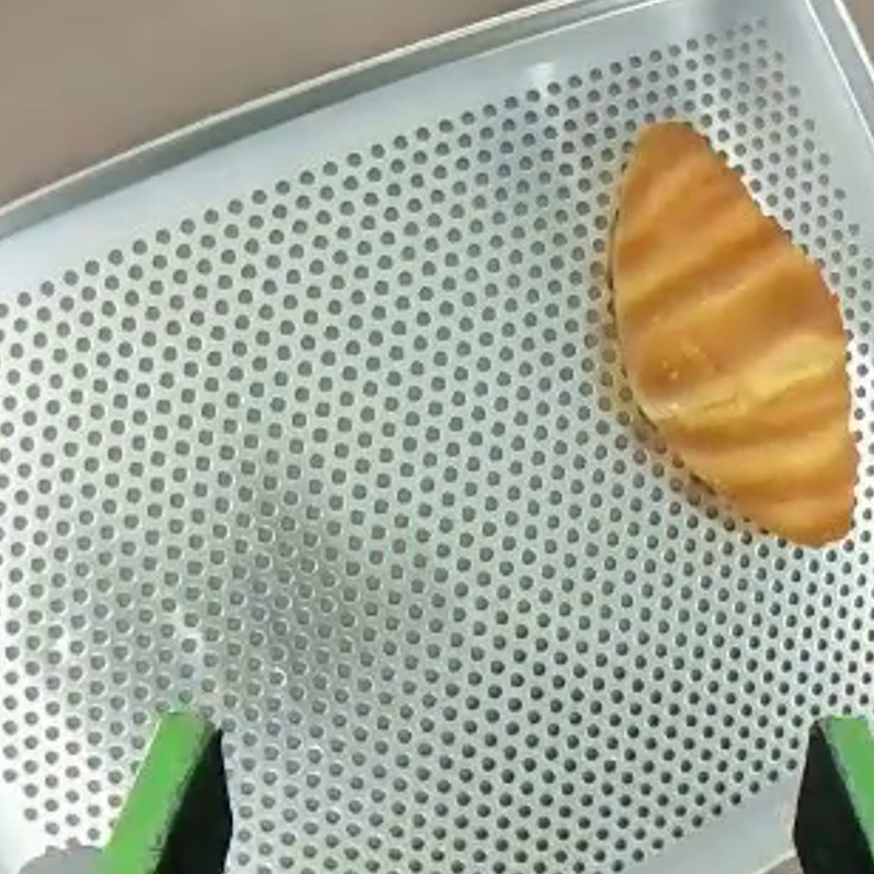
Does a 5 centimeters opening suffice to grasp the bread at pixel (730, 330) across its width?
No.

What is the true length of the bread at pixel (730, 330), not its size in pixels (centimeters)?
~12.0 centimeters.

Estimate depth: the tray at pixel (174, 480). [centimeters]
~30.5 centimeters.

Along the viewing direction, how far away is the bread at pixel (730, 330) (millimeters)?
~301 millimeters.

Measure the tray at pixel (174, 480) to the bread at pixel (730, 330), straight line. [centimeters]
~17.5 centimeters.

